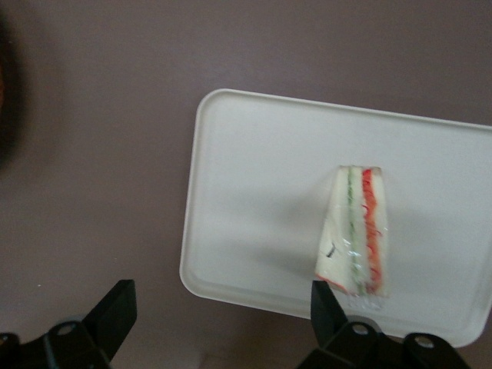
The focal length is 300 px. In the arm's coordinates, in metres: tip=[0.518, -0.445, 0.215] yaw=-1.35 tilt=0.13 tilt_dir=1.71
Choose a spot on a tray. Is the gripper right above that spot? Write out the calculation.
Tray: at (269, 153)
Going straight down, the gripper lands at: (259, 204)
Offset right in the picture ~ 0.012 m
Offset up in the picture ~ 0.062 m
Picture right, in the arm's axes = (cos(yaw), sin(yaw)) = (cos(-1.35), sin(-1.35)) = (0.219, -0.976)
Picture up, in the arm's axes = (-sin(yaw), cos(yaw)) = (0.976, 0.219)
Move = offset right * picture right + offset up * picture up = 0.012 * (0.219, -0.976) + 0.062 * (0.976, 0.219) = (0.063, 0.002) m
New position = tip + move = (0.518, -0.445) + (0.063, 0.002) = (0.581, -0.443) m
Length of the move = sqrt(0.063**2 + 0.002**2) = 0.063 m
Lined up (within 0.02 m)? 0.063 >= 0.02, so no
